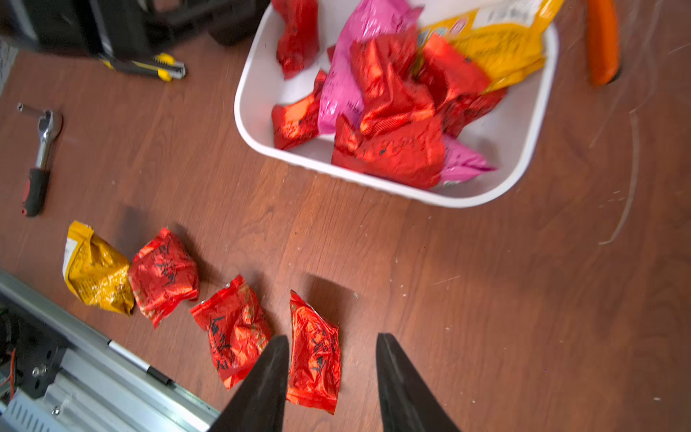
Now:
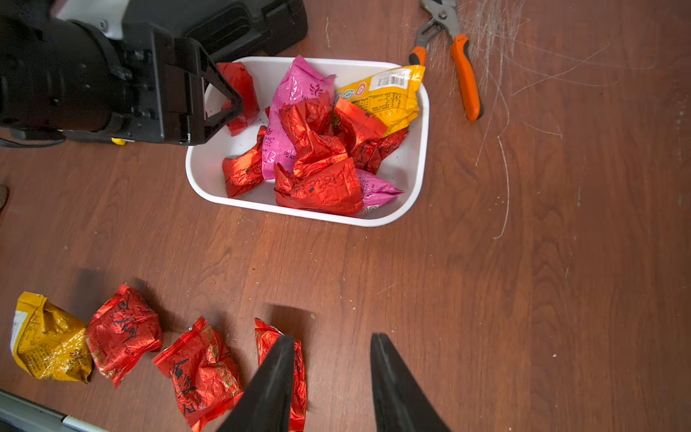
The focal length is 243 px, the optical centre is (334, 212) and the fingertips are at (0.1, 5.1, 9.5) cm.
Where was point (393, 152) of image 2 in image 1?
[481, 117]
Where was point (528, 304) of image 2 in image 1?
[632, 331]
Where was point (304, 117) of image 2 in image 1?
[385, 56]
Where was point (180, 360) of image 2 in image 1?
[217, 316]
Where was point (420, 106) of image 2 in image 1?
[544, 54]
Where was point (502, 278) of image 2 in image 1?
[601, 293]
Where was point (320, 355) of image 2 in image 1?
[359, 337]
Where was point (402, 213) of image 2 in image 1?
[495, 195]
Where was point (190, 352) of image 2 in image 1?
[227, 310]
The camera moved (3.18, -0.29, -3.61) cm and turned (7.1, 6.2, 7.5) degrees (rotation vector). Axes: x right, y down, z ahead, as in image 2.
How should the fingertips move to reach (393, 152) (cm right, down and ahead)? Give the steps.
Same point in image 1: (481, 117)
Lens distortion: small
With the camera's turn undone = (481, 117) rotated by (-7.1, -6.2, -7.5) degrees = (432, 139)
Parallax in x = 432 - 393 = 39 px
Pixels from centre = 432 - 334 = 98 px
Depth = (focal length * move right - pixels from centre * move ahead) / parallax = (243 * 3.18 - 98 * (-3.61)) / 39 = (772.74 - (-353.78)) / 39 = 1126.52 / 39 = 28.9 cm
Right of the camera ≈ 7.0 cm
Down from the camera ≈ -6.7 cm
Offset = (right, down, depth) - fingertips = (7.0, -6.7, 28.9) - (0.1, 5.1, 9.5) = (6.9, -11.8, 19.4) cm
If I closed now, would that point be between the fingertips? no
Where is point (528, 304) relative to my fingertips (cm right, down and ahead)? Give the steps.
Same point in image 1: (632, 331)
Lens distortion: small
With the camera's turn undone = (632, 331) rotated by (-7.1, -6.2, -7.5) degrees = (601, 316)
Parallax in x = 601 - 528 = 73 px
Pixels from centre = 601 - 334 = 267 px
Depth = (focal length * move right - pixels from centre * move ahead) / parallax = (243 * 3.18 - 267 * (-3.61)) / 73 = (772.74 - (-963.87)) / 73 = 1736.61 / 73 = 23.8 cm
Right of the camera ≈ 19.1 cm
Down from the camera ≈ 8.4 cm
Offset = (right, down, depth) - fingertips = (19.1, 8.4, 23.8) - (0.1, 5.1, 9.5) = (19.0, 3.3, 14.3) cm
If I closed now, would that point be between the fingertips? no
